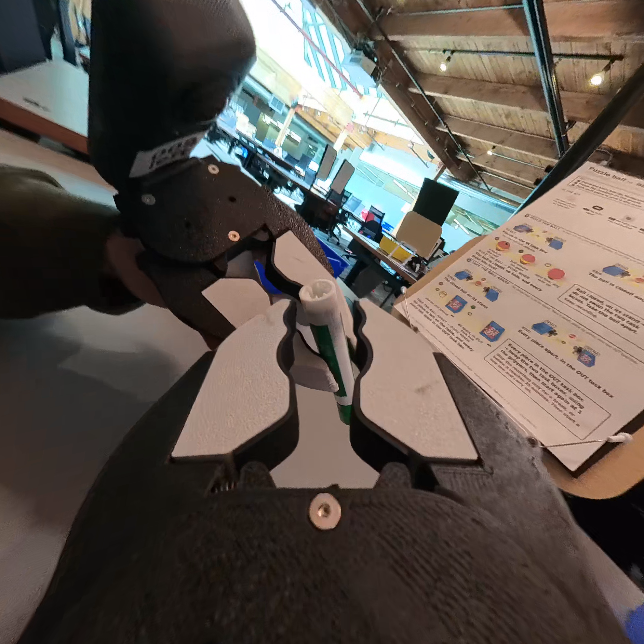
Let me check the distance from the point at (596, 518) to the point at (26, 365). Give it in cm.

209.5 centimeters.

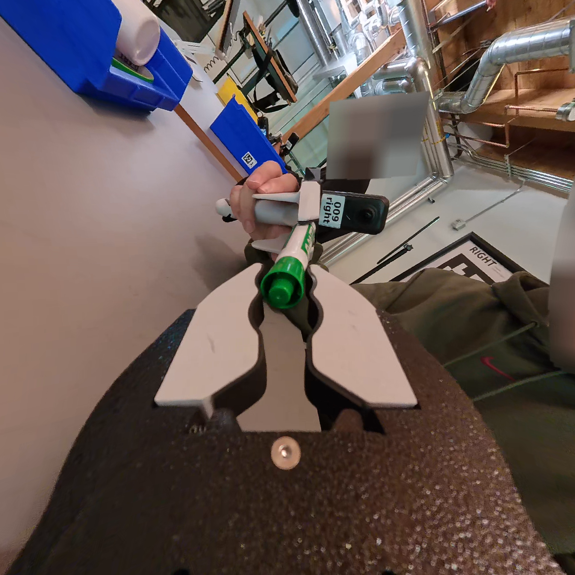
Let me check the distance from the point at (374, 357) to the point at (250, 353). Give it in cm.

3.9 centimeters.

